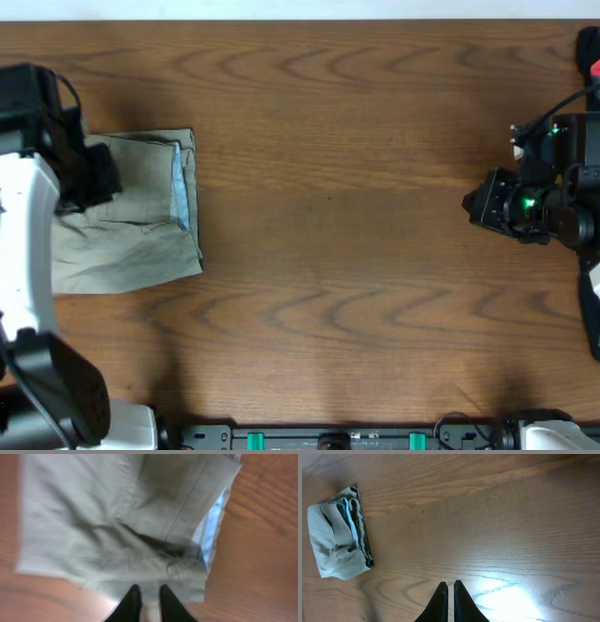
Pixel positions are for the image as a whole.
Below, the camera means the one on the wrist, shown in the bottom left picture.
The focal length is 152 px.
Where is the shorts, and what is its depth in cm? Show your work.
Position in the image: (116, 524)
Endpoints: (21, 538), (216, 538)
Span in the image = 216 − 21 = 195 px
Real span ≈ 28.1 cm
Distance = focal length × real span / span in the image = 152 × 28.1 / 195 = 21.9 cm
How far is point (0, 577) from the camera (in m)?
0.26
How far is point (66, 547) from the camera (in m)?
0.20
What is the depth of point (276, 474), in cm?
23.2
